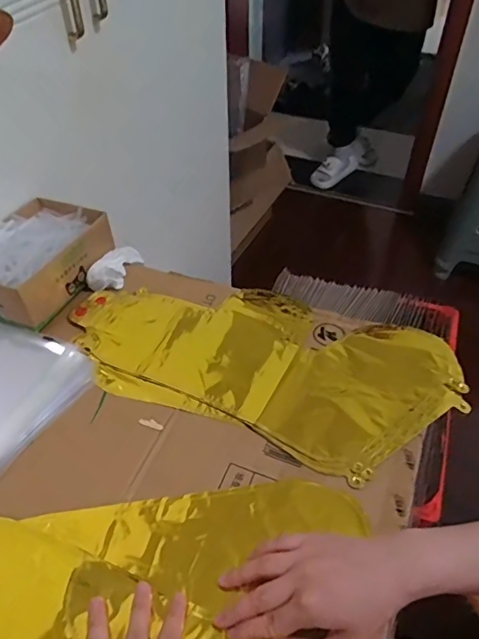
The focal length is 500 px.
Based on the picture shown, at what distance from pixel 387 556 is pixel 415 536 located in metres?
0.030

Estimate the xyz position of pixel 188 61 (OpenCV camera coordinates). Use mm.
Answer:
(-123, -609, 1242)

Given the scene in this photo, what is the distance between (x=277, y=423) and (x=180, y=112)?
3.537ft

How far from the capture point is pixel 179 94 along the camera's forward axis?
132.0 centimetres

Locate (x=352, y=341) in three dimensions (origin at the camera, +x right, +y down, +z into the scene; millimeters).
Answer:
(134, 28, 610)

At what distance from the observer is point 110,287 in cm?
67.7

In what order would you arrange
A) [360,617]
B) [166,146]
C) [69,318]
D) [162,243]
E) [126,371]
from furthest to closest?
[162,243]
[166,146]
[69,318]
[126,371]
[360,617]

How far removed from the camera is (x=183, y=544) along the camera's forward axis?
1.427 feet

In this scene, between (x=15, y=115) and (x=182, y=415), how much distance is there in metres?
1.192

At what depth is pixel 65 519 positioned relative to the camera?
0.445 metres

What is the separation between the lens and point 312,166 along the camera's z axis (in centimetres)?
261.5

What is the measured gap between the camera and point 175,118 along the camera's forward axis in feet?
4.512

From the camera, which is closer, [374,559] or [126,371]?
[374,559]

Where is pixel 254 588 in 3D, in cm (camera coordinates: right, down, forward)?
(1.2, 21.7, 39.2)

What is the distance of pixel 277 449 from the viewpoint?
50.4cm

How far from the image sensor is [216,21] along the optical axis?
3.731 ft

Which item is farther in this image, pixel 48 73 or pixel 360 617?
pixel 48 73

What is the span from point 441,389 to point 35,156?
4.305 feet

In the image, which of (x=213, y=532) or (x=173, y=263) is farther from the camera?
(x=173, y=263)

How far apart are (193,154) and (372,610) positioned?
1.307 m

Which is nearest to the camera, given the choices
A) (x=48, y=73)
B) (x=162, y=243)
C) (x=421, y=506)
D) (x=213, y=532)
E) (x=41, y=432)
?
(x=213, y=532)

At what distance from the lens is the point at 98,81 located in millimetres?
1311

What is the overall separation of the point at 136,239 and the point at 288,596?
4.571ft
